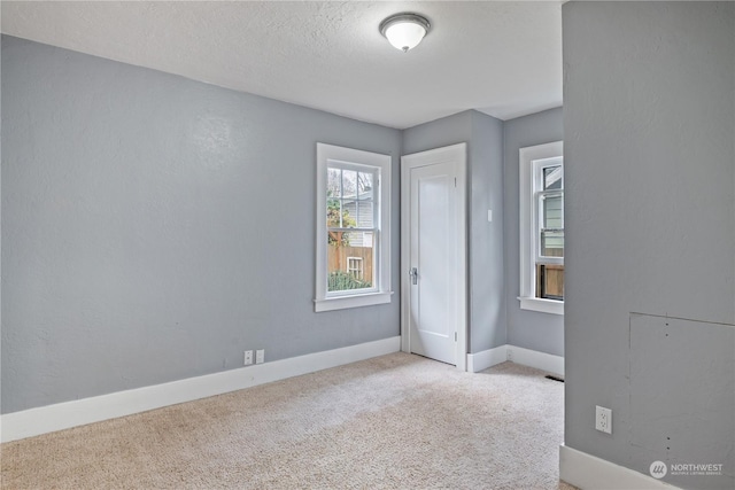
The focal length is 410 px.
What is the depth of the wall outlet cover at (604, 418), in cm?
204.9
